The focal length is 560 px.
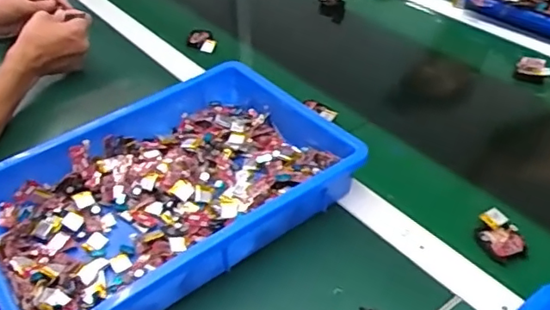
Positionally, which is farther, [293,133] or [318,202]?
[293,133]

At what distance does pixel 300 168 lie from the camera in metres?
0.598

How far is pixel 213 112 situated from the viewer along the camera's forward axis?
69.1 centimetres

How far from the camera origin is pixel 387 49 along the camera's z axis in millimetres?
1879

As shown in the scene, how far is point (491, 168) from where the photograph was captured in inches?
64.06

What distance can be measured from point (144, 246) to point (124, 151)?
5.83 inches

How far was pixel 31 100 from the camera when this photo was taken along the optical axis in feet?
2.687

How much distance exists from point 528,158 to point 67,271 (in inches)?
54.54

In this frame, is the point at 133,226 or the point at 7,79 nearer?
the point at 133,226

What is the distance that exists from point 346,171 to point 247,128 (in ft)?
0.527

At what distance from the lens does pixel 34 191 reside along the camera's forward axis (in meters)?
0.608

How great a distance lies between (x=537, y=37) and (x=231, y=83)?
0.474 metres

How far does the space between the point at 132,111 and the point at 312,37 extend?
3.986 ft

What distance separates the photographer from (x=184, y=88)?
2.308 feet

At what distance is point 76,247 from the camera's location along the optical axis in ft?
1.863

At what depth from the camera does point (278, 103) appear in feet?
2.247

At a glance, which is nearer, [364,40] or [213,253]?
[213,253]

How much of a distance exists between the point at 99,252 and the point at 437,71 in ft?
4.044

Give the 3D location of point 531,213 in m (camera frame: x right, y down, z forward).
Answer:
(0.725, 0.165, 1.628)

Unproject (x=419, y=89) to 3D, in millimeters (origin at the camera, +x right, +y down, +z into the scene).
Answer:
(412, -186, 1628)

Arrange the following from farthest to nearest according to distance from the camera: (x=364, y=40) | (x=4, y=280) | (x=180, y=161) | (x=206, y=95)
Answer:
(x=364, y=40)
(x=206, y=95)
(x=180, y=161)
(x=4, y=280)

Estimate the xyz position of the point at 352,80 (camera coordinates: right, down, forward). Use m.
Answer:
(0.260, -0.253, 1.919)

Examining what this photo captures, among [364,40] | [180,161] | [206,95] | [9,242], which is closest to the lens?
[9,242]
